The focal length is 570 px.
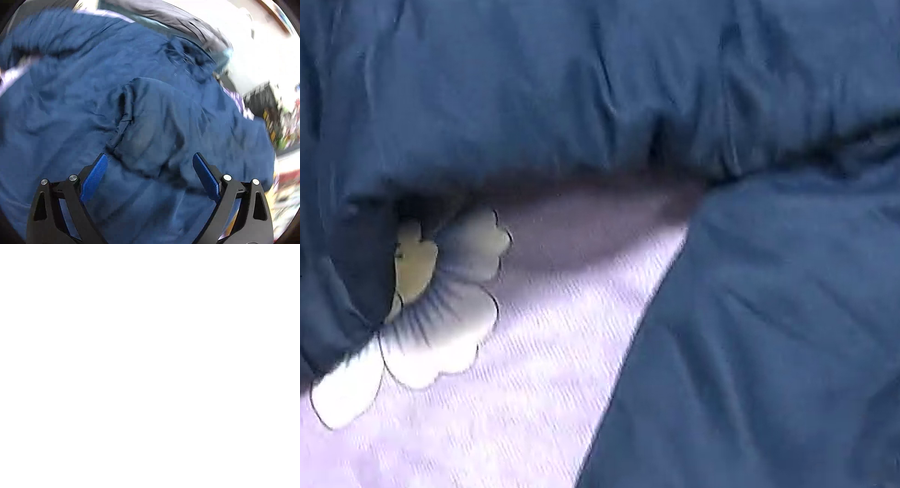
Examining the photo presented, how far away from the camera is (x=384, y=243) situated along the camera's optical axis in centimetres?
21.9

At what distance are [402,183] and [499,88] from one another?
45 mm

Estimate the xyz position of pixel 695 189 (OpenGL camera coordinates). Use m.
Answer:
(0.043, 0.025, -0.251)

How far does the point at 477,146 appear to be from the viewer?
18.4 cm

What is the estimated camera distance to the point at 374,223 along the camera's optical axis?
0.657 ft

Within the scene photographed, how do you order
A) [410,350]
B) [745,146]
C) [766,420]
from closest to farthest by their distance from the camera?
[766,420] → [745,146] → [410,350]

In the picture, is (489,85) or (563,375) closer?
(489,85)

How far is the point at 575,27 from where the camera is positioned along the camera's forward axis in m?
0.199

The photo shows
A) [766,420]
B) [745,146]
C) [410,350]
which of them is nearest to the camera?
[766,420]

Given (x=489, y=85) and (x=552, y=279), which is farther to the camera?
(x=552, y=279)

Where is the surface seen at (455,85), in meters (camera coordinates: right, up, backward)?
(-0.050, 0.056, -0.188)

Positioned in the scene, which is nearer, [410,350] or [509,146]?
[509,146]

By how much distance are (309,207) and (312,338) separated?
0.061 meters

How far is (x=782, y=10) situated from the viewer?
0.209 meters

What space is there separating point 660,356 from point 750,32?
0.131 metres

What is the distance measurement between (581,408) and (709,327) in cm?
6.6

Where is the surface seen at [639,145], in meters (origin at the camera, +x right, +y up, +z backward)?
(0.013, 0.035, -0.196)

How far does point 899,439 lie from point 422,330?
207 mm

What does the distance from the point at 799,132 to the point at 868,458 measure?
0.122 metres

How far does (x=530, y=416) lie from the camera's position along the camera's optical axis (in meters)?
0.225

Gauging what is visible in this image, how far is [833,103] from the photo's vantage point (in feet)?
0.655

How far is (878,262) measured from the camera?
0.197 m

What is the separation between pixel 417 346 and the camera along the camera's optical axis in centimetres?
24.9
